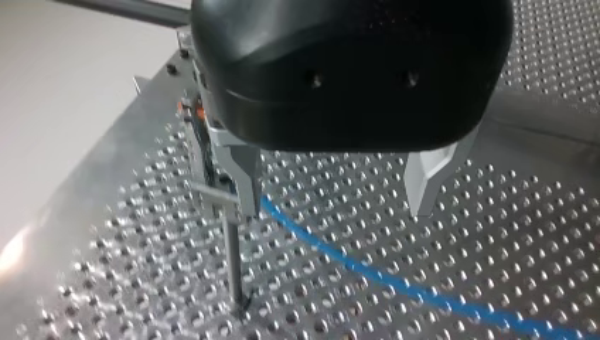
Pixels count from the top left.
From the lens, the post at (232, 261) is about 9.9 in away.
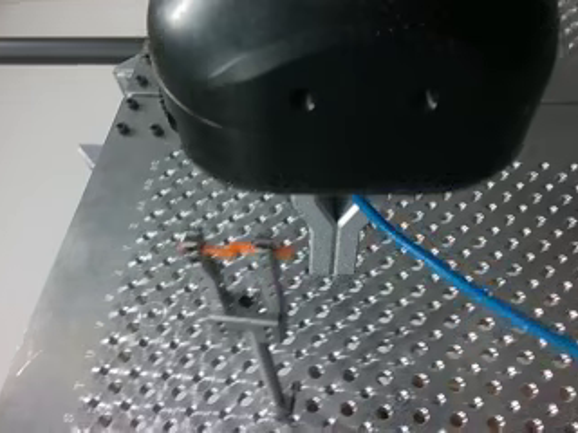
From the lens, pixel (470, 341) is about 12.8 in away.
